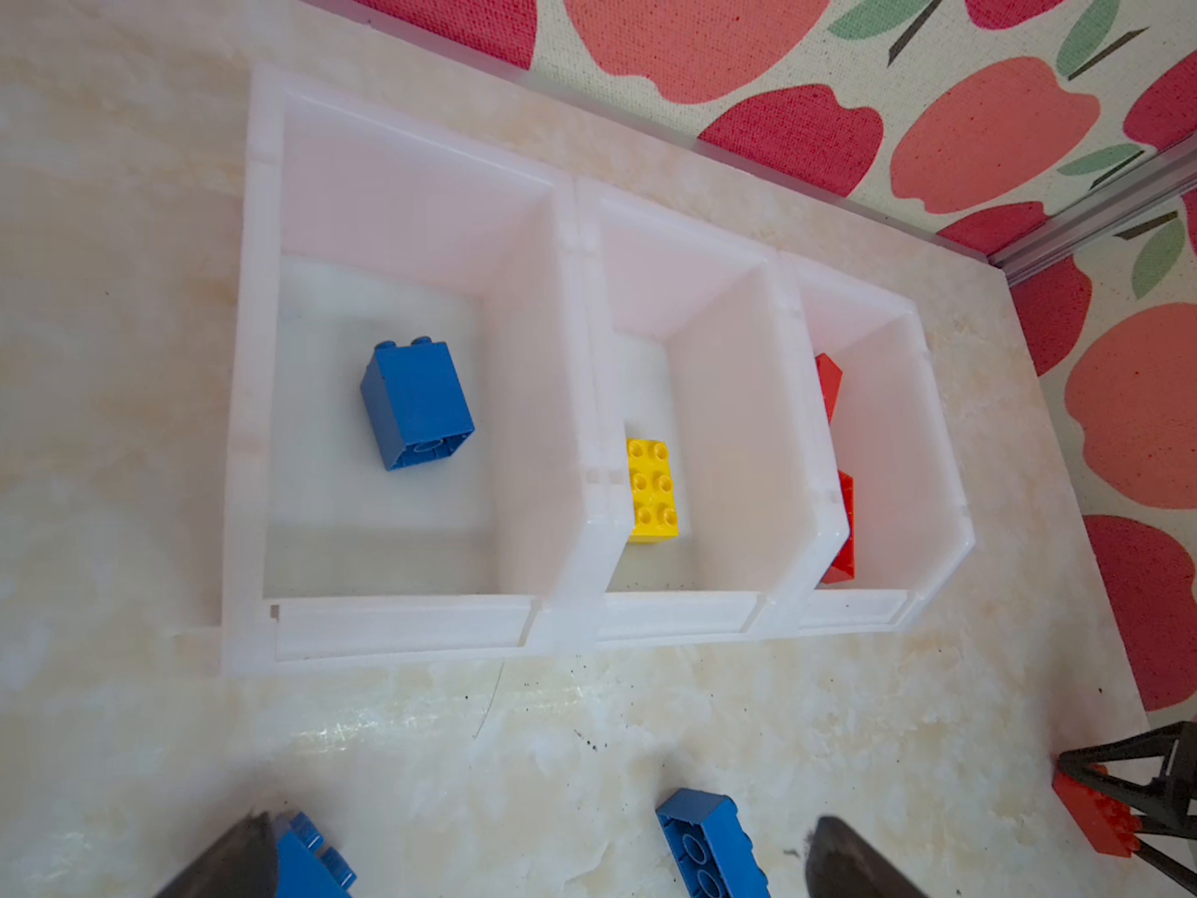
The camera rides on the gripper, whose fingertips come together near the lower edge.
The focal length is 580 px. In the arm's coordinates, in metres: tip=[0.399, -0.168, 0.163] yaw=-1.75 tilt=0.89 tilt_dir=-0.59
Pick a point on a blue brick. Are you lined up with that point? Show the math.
Blue brick: pixel (311, 897)
Spot straight below the gripper: (360, 778)
Gap right in the image ~ -0.018 m
Gap up in the image ~ -0.029 m
Image right, in the arm's axes = (cos(yaw), sin(yaw)) = (cos(-1.75), sin(-1.75)) = (-0.178, -0.984)
Image up, in the arm's axes = (-sin(yaw), cos(yaw)) = (0.984, -0.178)
Move = gap right * image right + gap up * image up = -0.018 * (-0.178, -0.984) + (-0.029) * (0.984, -0.178) = (-0.025, 0.023) m
Target = tip + move = (0.399, -0.168) + (-0.025, 0.023) = (0.374, -0.145) m
Length of the move = sqrt((-0.025)**2 + 0.023**2) = 0.034 m
Lined up (within 0.02 m)? 0.034 >= 0.02, so no
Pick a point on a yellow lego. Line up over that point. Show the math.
Yellow lego: pixel (648, 454)
Spot straight below the gripper: (360, 778)
Gap right in the image ~ 0.126 m
Gap up in the image ~ 0.139 m
Image right, in the arm's axes = (cos(yaw), sin(yaw)) = (cos(-1.75), sin(-1.75)) = (-0.178, -0.984)
Image up, in the arm's axes = (-sin(yaw), cos(yaw)) = (0.984, -0.178)
Move = gap right * image right + gap up * image up = 0.126 * (-0.178, -0.984) + 0.139 * (0.984, -0.178) = (0.114, -0.149) m
Target = tip + move = (0.399, -0.168) + (0.114, -0.149) = (0.513, -0.317) m
Length of the move = sqrt(0.114**2 + (-0.149)**2) = 0.188 m
Lined up before moving (within 0.02 m)? 0.188 >= 0.02, so no
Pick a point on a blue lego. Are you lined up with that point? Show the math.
Blue lego: pixel (712, 850)
Spot straight below the gripper: (360, 778)
Gap right in the image ~ 0.151 m
Gap up in the image ~ -0.034 m
Image right, in the arm's axes = (cos(yaw), sin(yaw)) = (cos(-1.75), sin(-1.75)) = (-0.178, -0.984)
Image up, in the arm's axes = (-sin(yaw), cos(yaw)) = (0.984, -0.178)
Move = gap right * image right + gap up * image up = 0.151 * (-0.178, -0.984) + (-0.034) * (0.984, -0.178) = (-0.060, -0.143) m
Target = tip + move = (0.399, -0.168) + (-0.060, -0.143) = (0.339, -0.311) m
Length of the move = sqrt((-0.060)**2 + (-0.143)**2) = 0.155 m
Lined up (within 0.02 m)? 0.155 >= 0.02, so no
